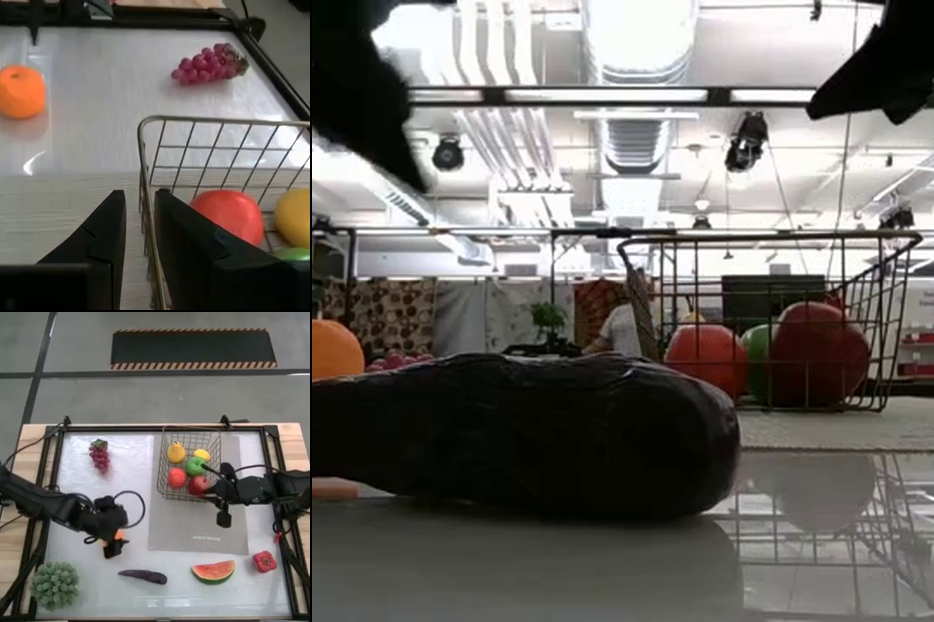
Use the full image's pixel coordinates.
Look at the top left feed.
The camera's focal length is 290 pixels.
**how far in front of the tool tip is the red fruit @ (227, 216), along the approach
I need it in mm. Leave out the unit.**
138

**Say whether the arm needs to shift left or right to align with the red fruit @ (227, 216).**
right

